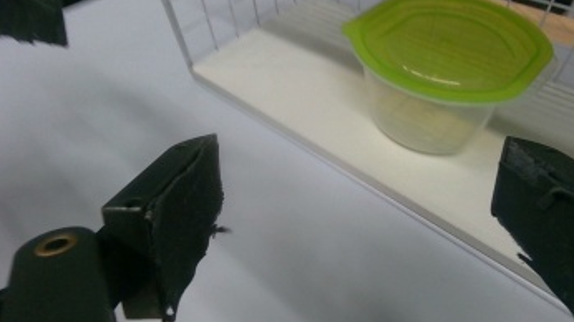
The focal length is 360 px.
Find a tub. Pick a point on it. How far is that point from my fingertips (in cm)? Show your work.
Where the fingertips would meet: pixel (349, 161), depth ~ 11.2 cm
Tub: pixel (447, 67), depth ~ 19.4 cm
Forward = object depth - fingertip depth = 19.4 - 11.2 = 8.2 cm
Right of the fingertips ~ 5.9 cm
Down from the fingertips ~ -4.6 cm
Straight-line distance = sqrt(forward**2 + right**2 + down**2) = sqrt(8.2**2 + 5.9**2 + (-4.6)**2) = 11.1 cm
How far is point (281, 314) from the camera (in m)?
0.18
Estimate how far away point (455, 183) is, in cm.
21.1
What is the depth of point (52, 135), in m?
0.27
